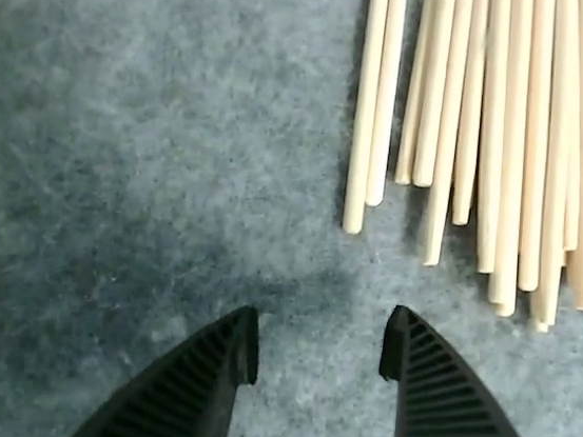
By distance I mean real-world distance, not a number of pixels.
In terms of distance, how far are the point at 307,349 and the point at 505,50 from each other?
0.345 ft

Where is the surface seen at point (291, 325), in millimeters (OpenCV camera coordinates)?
(0, 31, 134)

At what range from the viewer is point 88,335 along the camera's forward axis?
127 millimetres

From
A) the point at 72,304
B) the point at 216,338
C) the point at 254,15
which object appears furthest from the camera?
the point at 254,15

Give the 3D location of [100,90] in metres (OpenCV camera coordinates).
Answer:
(-0.055, -0.037, 0.139)

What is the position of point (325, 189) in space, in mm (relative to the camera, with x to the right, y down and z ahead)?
(10, -9, 142)

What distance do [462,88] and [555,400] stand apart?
3.79 inches

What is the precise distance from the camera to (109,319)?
128 millimetres

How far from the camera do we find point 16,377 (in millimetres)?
123

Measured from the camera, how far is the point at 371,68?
145mm

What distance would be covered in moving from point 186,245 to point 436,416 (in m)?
0.080

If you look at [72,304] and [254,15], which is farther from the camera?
[254,15]

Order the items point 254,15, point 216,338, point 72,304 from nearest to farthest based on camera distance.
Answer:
point 216,338 → point 72,304 → point 254,15

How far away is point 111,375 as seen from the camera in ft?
0.413

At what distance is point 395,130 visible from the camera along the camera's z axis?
5.76 inches

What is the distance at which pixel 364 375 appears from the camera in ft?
0.439

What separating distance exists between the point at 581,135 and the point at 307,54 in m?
0.085

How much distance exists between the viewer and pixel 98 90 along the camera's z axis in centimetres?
13.9

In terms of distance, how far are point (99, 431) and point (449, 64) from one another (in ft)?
0.429

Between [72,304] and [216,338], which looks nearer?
[216,338]

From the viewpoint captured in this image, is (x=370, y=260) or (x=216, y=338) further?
(x=370, y=260)

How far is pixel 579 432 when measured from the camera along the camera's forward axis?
138 millimetres

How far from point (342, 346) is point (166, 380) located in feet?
0.190
